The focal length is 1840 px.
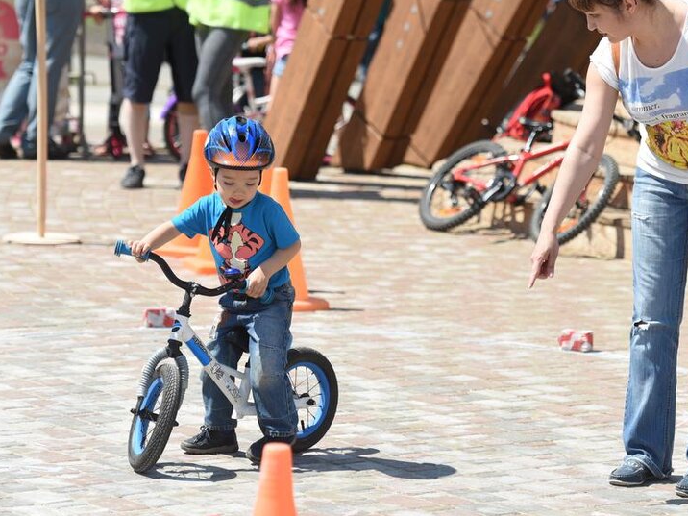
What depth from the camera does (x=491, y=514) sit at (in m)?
5.76

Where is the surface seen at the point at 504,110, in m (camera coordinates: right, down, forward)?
(1.36, -1.25, 15.45)

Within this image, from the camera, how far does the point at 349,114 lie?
17130 mm

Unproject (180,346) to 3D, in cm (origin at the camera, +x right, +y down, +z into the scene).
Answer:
(-56, 30, 628)

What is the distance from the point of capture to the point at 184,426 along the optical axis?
6906 mm

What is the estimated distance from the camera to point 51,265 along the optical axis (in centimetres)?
1045

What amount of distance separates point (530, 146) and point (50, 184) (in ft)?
12.4

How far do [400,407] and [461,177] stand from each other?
17.4 feet

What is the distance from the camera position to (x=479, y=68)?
1460 cm

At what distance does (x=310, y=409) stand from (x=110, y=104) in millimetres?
9828

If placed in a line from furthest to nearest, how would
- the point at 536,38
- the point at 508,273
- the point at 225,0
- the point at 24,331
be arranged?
the point at 536,38 → the point at 225,0 → the point at 508,273 → the point at 24,331

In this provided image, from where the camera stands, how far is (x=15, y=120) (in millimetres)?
14908

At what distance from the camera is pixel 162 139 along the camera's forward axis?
18.4 metres

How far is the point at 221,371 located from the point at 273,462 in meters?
2.00

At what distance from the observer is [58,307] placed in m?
9.21

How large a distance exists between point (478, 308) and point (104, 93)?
15.4m

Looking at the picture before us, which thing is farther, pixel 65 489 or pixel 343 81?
pixel 343 81

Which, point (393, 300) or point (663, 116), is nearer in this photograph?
point (663, 116)

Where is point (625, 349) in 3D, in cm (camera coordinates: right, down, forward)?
(133, 43, 867)

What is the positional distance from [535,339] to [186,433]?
2.56m

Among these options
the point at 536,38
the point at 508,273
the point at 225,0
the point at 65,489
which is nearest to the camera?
the point at 65,489

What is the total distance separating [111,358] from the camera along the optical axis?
26.2ft

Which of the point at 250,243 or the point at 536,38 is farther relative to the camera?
the point at 536,38
